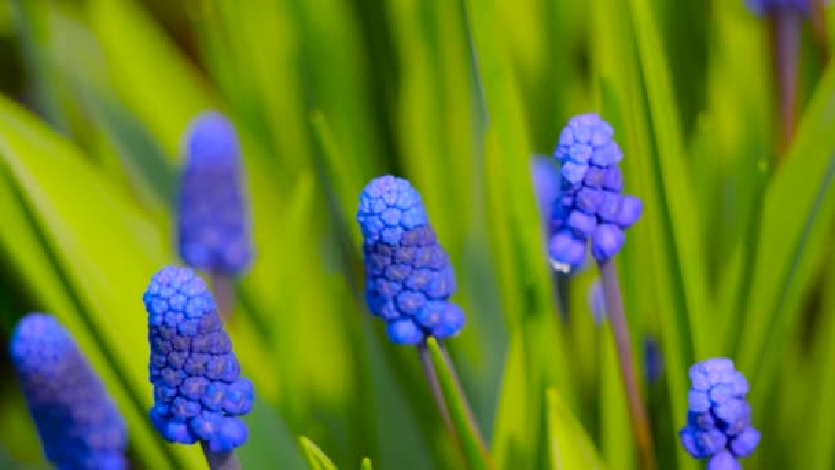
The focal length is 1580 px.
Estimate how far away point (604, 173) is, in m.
0.254
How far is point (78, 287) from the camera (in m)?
0.313
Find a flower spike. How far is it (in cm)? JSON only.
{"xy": [405, 264], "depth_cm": 25.6}
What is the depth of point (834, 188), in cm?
29.5
